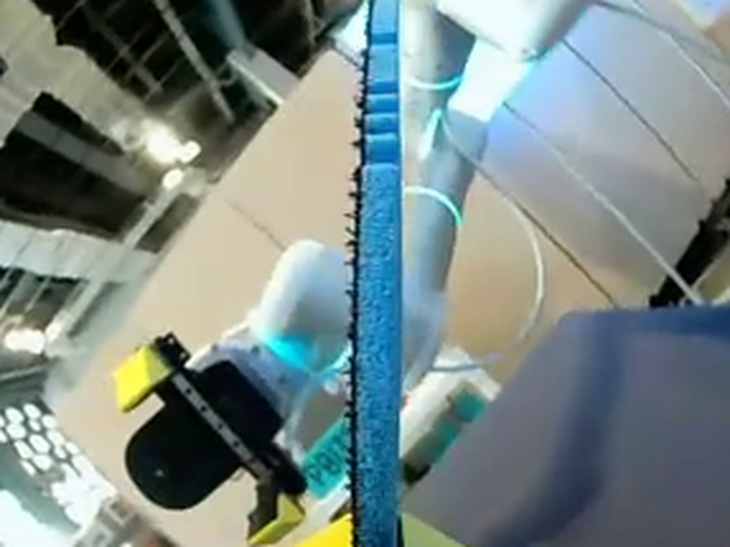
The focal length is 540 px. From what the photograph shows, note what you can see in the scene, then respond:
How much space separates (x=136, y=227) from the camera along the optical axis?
6994 millimetres

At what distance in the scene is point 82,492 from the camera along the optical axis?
250.42 inches

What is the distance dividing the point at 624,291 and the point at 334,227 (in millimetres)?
1334

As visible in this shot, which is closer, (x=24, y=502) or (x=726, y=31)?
(x=726, y=31)

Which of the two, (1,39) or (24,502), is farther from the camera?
(24,502)

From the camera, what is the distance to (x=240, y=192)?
7.564ft

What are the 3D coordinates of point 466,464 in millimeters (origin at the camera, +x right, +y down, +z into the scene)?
(182, 341, 910)

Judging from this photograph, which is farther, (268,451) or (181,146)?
(181,146)

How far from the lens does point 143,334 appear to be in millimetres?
2436

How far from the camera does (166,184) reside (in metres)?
7.07

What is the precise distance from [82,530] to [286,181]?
3.28 meters

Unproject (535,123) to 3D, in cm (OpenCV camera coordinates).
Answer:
(76.3, -68.7, 228.5)

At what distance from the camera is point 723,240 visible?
2198mm

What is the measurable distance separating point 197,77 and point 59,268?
10.205 feet

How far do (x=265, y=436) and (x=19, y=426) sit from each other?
800.6cm

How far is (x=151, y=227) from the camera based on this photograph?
280.47 inches

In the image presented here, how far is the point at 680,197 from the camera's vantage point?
229.6 centimetres
